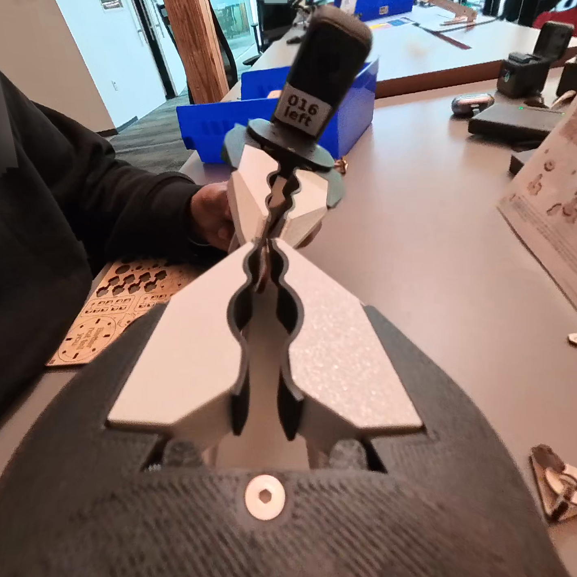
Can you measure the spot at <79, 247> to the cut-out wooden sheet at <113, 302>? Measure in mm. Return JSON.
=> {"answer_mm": 90}
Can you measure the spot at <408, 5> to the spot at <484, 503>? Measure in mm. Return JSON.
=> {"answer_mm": 2176}
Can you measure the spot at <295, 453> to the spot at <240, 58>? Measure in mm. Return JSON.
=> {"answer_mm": 5189}
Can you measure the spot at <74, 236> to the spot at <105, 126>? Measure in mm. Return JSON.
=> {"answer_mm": 4255}
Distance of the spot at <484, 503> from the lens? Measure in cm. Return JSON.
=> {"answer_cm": 5.7}
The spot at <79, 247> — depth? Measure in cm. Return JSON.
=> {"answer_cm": 35.7}
